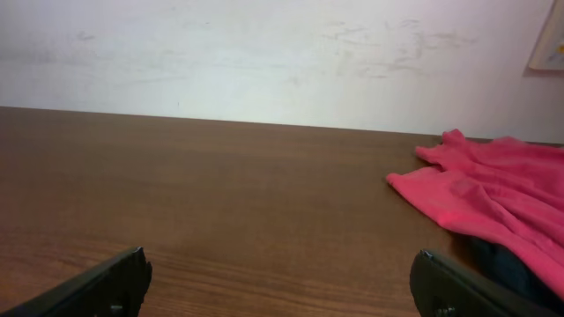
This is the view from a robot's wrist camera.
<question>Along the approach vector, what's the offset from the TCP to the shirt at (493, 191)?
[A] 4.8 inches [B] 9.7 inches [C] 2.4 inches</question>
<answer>B</answer>
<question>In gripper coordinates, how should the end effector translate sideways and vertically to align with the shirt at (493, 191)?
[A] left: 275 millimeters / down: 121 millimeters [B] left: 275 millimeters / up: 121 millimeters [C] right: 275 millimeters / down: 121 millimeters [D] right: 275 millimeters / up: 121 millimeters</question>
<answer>C</answer>
